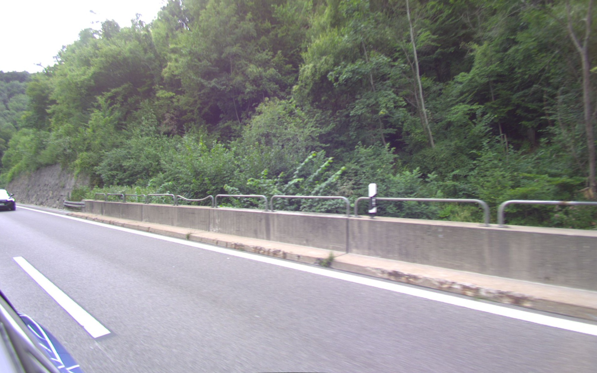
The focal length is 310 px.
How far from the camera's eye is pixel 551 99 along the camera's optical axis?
17.5m

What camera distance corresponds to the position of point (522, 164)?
16.2 meters

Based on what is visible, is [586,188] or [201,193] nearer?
[586,188]

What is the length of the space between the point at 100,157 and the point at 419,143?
76.4 feet

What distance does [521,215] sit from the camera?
13196 millimetres

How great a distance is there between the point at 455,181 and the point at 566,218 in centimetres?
678

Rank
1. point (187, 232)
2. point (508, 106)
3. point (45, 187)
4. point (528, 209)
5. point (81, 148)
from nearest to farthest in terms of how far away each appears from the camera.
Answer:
point (187, 232)
point (528, 209)
point (508, 106)
point (81, 148)
point (45, 187)

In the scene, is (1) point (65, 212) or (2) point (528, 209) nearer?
(2) point (528, 209)

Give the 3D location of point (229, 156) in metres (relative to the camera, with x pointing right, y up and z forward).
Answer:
(-3.08, 1.34, 14.75)

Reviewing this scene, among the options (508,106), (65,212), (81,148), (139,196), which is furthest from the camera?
(81,148)

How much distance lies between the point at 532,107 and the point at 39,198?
4129 cm

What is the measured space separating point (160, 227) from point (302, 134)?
7777mm

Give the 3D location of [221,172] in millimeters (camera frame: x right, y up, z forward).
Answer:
(-3542, 638, 15117)

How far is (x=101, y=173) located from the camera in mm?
21620

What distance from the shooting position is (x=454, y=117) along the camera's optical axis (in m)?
19.3

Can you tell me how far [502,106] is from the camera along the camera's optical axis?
1993 centimetres

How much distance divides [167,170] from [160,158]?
3245 mm

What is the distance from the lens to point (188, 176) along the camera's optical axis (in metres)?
16.4

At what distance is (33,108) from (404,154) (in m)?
45.7

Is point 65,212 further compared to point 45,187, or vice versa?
point 45,187

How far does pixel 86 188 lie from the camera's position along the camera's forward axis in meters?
21.7

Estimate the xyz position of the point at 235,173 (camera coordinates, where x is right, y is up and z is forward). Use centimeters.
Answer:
(-286, 56, 1515)

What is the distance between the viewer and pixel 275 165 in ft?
43.5
